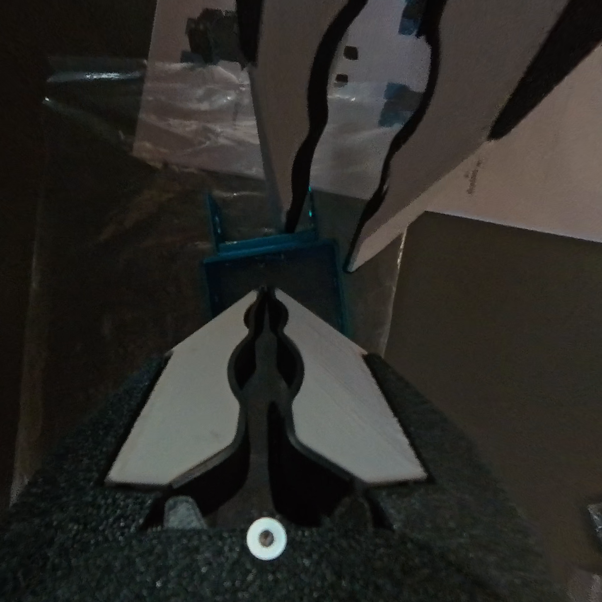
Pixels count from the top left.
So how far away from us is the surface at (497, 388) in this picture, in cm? 16
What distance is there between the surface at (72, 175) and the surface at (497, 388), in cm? 23
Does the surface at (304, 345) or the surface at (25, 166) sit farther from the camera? surface at (25, 166)
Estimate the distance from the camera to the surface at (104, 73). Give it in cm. 16
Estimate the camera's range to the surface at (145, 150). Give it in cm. 16
